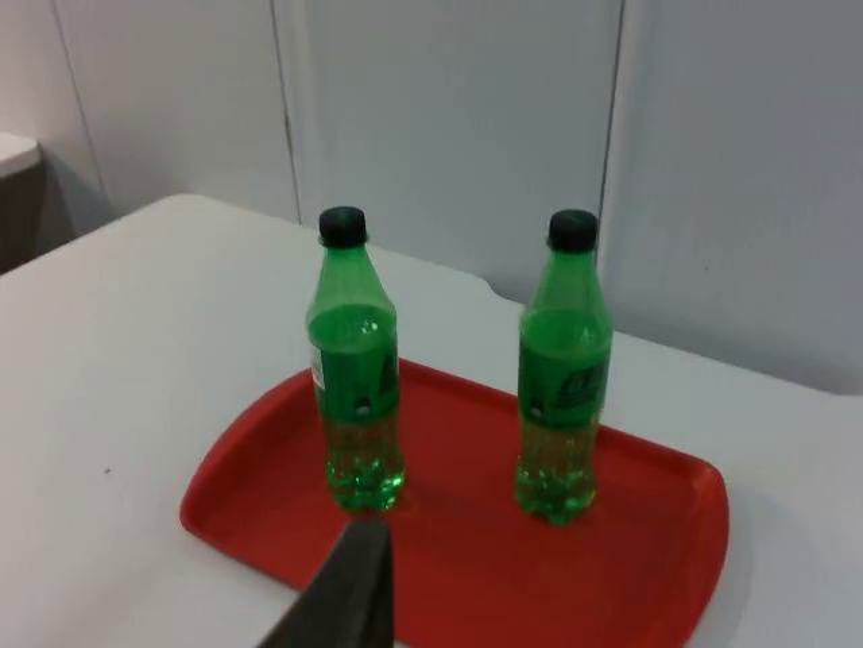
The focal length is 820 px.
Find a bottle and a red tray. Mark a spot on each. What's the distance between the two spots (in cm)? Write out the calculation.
Bottle: pixel (352, 313), depth: about 52.8 cm
Red tray: pixel (490, 574), depth: about 57.5 cm
Offset in the image plane: about 20.2 cm
Depth offset = 57.5 - 52.8 = 4.7 cm
Total distance = sqrt(offset in the image plane^2 + depth offset^2) = sqrt(20.2^2 + 4.7^2) = 20.7 cm
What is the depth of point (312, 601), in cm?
8.9
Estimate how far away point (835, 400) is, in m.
0.730
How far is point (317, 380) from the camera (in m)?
0.560
